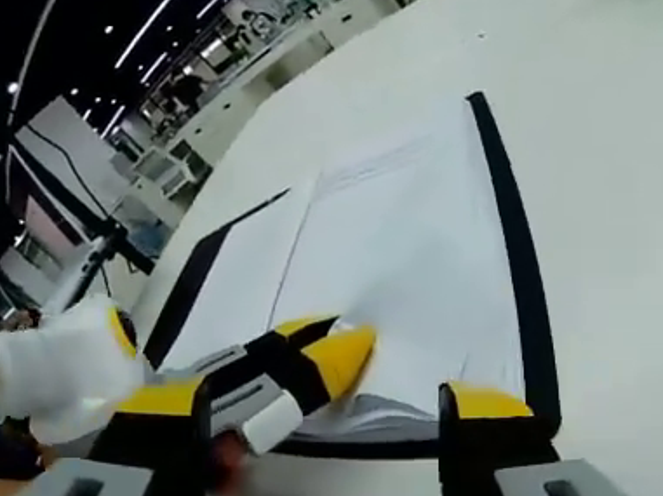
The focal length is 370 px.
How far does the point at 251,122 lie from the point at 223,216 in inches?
22.48

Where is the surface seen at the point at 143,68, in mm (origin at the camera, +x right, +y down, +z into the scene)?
(-3062, -2908, 4913)

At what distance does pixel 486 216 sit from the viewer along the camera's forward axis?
21.4cm

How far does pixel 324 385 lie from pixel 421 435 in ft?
0.178

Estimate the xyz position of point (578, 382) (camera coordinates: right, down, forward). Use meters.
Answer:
(0.107, 0.059, 0.126)

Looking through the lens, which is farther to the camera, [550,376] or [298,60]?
[298,60]

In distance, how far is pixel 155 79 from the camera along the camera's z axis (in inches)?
200.11

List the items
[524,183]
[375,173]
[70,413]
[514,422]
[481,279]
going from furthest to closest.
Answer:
[375,173] > [524,183] > [481,279] > [70,413] > [514,422]

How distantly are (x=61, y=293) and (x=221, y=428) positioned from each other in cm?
62.1

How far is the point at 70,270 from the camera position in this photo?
587mm

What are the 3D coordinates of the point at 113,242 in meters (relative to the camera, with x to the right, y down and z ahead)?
(-0.423, -0.006, 0.628)

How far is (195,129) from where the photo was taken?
2808mm

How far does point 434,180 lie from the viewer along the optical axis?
27.2 centimetres

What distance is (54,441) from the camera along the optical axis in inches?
4.34

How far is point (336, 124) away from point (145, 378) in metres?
0.465

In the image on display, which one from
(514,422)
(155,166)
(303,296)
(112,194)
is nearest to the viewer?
(514,422)

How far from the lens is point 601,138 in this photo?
0.628 ft

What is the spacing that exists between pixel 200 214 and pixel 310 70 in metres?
0.598

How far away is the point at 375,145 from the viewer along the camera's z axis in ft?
1.238

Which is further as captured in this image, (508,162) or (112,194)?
(112,194)

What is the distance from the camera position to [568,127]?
21.8cm

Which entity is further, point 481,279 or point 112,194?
point 112,194

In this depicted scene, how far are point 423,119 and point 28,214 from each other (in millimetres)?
807
